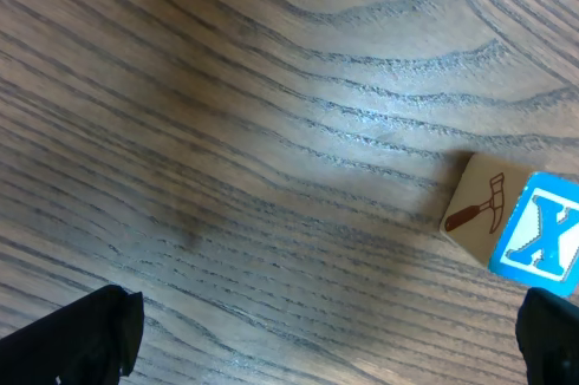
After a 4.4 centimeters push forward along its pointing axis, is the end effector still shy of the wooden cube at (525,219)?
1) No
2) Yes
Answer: 1
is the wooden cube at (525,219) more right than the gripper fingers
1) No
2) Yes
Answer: 2
